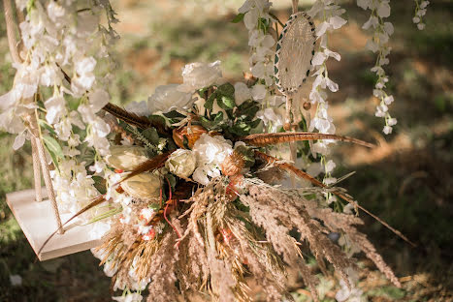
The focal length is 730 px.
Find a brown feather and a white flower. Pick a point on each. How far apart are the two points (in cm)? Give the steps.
Brown feather: pixel (321, 185), depth ≈ 133.6 cm
White flower: pixel (210, 157), depth ≈ 133.4 cm
Offset across the image ≈ 21.0 cm
Depth offset = 133.6 - 133.4 = 0.2 cm
Total distance = √(offset across the image² + depth offset²) = √(21.0² + 0.2²) = 21.0 cm
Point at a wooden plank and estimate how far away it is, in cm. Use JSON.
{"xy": [46, 226], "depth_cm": 143.0}
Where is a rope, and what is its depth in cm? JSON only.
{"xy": [48, 184], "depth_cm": 132.2}
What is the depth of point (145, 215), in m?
1.29
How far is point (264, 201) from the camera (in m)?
1.25
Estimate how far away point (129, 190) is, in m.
1.31
